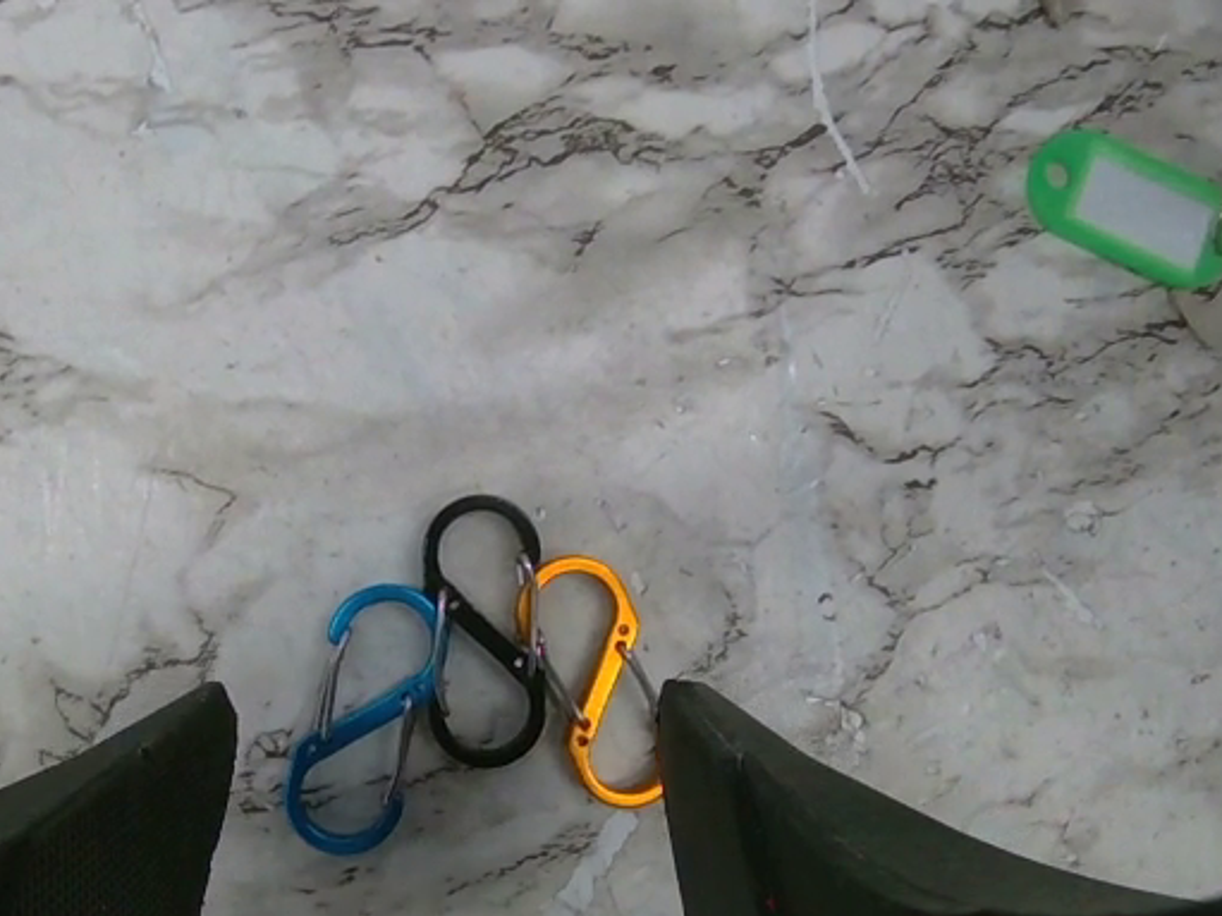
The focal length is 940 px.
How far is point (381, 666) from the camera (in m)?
0.179
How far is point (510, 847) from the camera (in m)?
0.185
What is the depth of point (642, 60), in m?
0.180
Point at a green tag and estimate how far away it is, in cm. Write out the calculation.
Position in the image: (1132, 206)
Edge pixels: (1110, 261), (1156, 158)
Size in pixels = sqrt((1156 - 1110)^2 + (261 - 158)^2) = 113 px
True size ≈ 2.3 cm
Distance = focal length * true size / size in pixels = 940 * 2.3 / 113 = 19.1 cm
